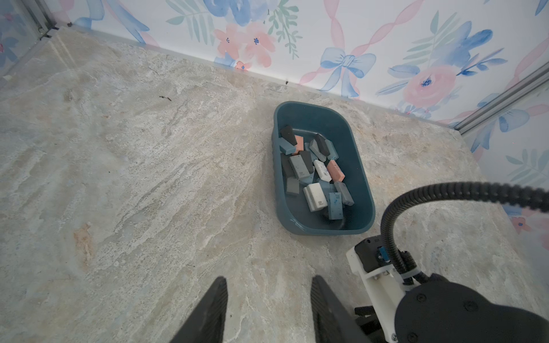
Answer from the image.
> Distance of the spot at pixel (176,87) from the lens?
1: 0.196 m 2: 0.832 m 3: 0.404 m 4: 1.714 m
3: 0.404 m
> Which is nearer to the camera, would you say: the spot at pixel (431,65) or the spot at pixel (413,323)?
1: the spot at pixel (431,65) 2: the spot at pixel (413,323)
2: the spot at pixel (413,323)
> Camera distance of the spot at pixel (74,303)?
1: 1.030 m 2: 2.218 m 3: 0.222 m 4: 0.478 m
3: 0.222 m
